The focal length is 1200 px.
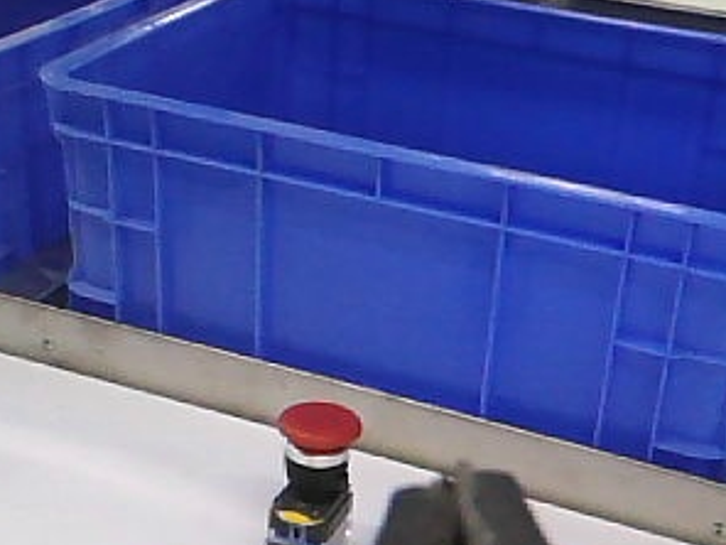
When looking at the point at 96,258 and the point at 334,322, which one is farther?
the point at 96,258

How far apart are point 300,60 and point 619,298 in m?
0.434

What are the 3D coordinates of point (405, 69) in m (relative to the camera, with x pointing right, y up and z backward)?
(0.033, 0.156, -0.928)

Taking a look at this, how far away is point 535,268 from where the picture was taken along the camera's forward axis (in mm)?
613

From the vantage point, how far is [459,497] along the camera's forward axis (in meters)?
0.107

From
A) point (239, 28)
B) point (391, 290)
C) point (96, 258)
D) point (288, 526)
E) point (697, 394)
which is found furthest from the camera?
point (239, 28)

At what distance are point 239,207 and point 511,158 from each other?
31.5cm

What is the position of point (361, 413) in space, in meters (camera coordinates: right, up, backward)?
(0.000, -0.079, -0.682)

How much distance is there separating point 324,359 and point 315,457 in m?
0.155

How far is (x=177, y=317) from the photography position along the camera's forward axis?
72.2 cm

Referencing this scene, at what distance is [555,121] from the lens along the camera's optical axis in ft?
2.937

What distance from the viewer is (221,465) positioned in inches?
25.86

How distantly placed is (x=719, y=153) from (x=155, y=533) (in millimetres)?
491

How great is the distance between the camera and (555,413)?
648mm

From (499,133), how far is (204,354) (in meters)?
0.324

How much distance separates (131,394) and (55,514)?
0.132m

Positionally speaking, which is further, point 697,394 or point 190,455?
point 190,455

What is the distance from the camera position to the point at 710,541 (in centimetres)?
62.6

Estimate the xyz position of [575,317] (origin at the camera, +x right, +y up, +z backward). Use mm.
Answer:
(109, -23, -618)

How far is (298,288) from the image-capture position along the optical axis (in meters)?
0.679

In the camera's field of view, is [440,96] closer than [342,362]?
No

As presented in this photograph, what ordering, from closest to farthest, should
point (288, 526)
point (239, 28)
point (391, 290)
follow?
point (288, 526) → point (391, 290) → point (239, 28)

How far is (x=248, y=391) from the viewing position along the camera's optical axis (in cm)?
70.7
